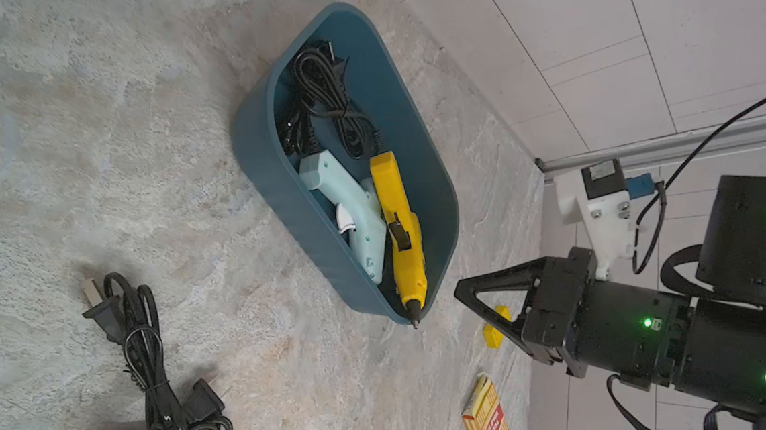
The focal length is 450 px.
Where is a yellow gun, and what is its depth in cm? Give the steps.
Location: (401, 219)
Edges: (385, 153), (420, 311)
Apparent span = sqrt((420 - 385)^2 + (311 - 153)^2) = 162 px
Physical span: about 14.9 cm
Distance from the camera = focal length * physical span / apparent span = 450 * 14.9 / 162 = 41.4 cm
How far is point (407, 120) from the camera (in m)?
0.457
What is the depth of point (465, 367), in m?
0.601
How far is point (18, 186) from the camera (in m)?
0.251
